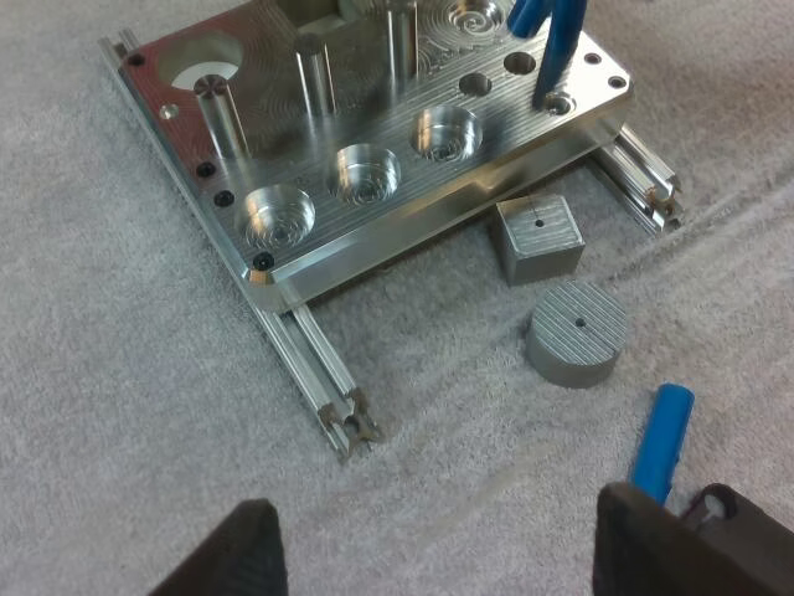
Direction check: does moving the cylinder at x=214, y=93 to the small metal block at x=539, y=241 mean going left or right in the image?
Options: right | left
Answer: right
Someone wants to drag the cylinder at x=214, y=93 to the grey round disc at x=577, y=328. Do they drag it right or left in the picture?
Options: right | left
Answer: right
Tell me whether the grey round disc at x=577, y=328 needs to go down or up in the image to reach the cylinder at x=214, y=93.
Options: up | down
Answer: up
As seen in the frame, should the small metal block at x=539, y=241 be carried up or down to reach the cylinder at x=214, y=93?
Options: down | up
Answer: up
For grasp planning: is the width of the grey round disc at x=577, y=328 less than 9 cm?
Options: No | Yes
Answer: Yes
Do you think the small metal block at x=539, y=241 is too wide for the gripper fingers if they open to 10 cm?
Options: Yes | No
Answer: No
